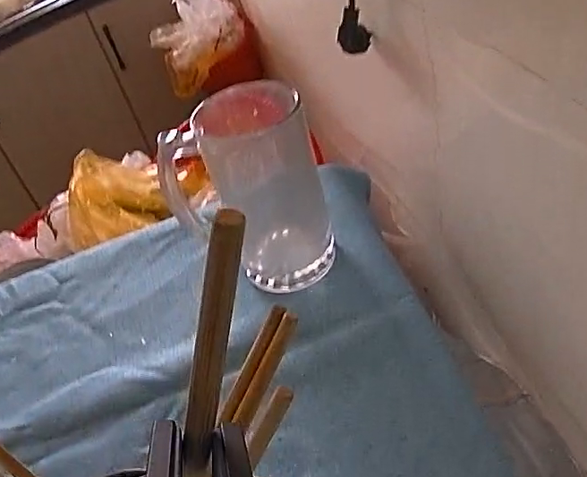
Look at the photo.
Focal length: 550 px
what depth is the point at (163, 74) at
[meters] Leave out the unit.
1.367

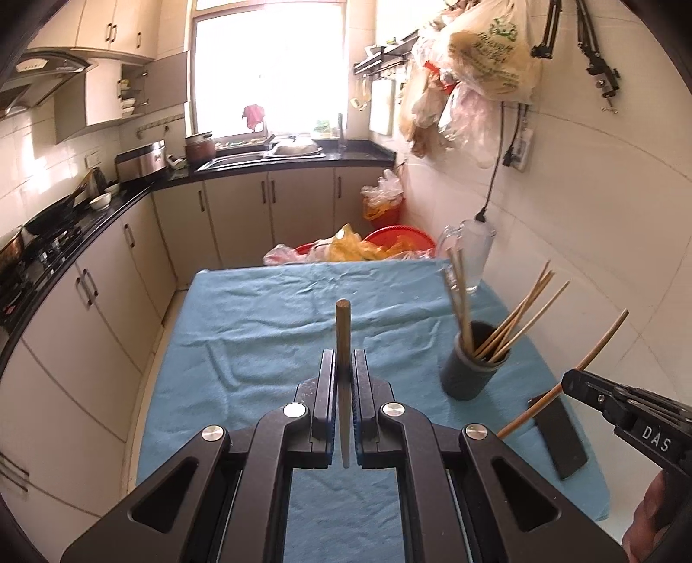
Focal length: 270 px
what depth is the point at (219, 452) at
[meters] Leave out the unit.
0.058

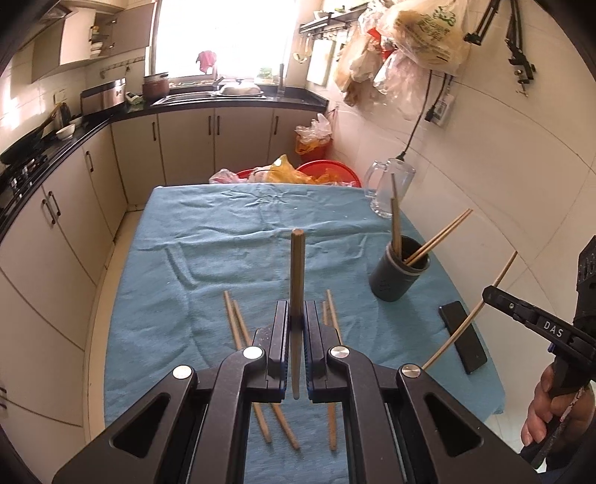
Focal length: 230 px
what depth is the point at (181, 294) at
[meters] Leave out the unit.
0.333

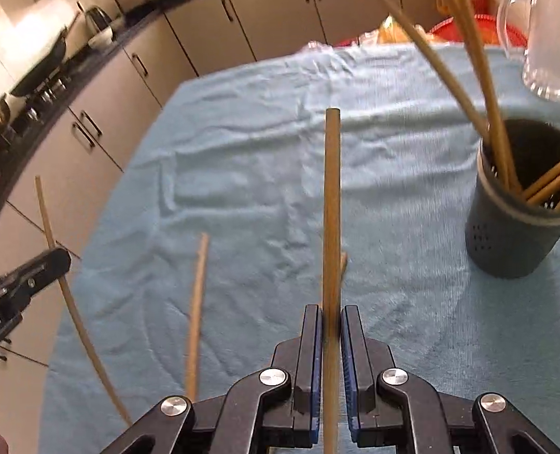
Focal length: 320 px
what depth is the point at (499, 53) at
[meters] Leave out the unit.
0.348

